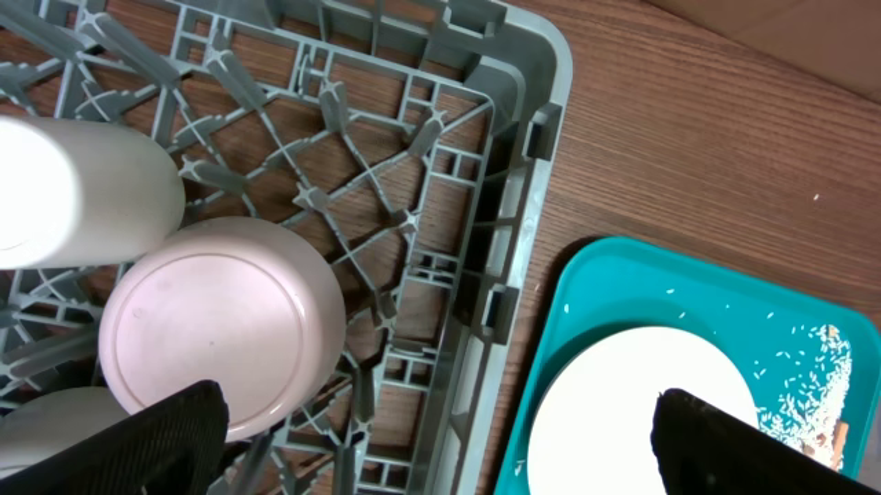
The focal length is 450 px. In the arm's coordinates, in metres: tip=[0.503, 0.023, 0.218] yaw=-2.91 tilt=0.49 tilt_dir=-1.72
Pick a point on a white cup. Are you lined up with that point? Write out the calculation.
White cup: pixel (90, 180)
Spot straight below the gripper: (380, 298)
Offset right in the picture ≈ -0.119 m
Offset up in the picture ≈ 0.059 m
Picture right, in the arm's axes = (cos(yaw), sin(yaw)) = (cos(-2.91), sin(-2.91)) = (-0.973, -0.230)
Picture up, in the arm's axes = (-sin(yaw), cos(yaw)) = (0.230, -0.973)
Move = offset right × picture right + offset up × picture up = -0.119 × (-0.973, -0.230) + 0.059 × (0.230, -0.973) = (0.129, -0.030) m
Goal = tip + move = (0.503, 0.023) + (0.129, -0.030) = (0.632, -0.007) m
Distance to move = √(0.129² + (-0.030)²) = 0.132 m
Lined up (within 0.02 m)? 0.132 ≥ 0.02, so no
